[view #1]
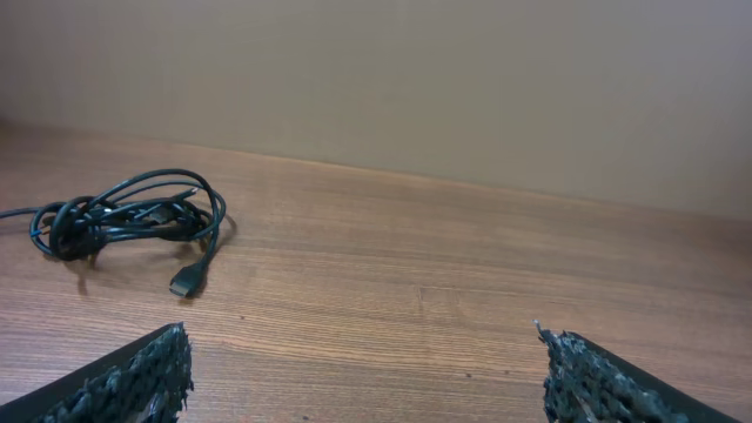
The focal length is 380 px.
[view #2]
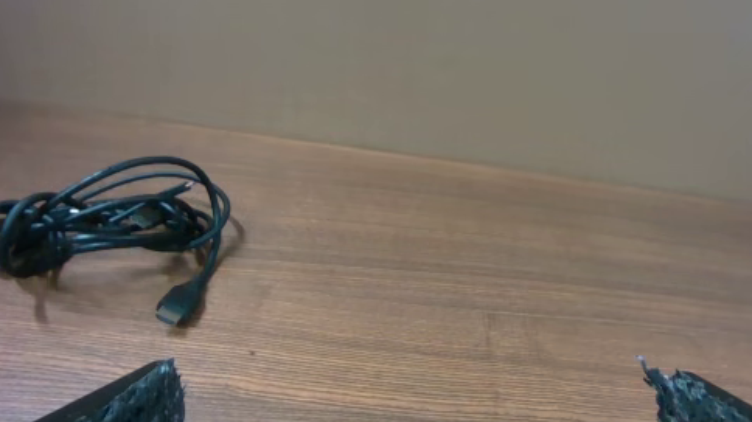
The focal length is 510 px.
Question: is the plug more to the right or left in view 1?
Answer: left

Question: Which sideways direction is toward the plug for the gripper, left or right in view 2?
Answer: left

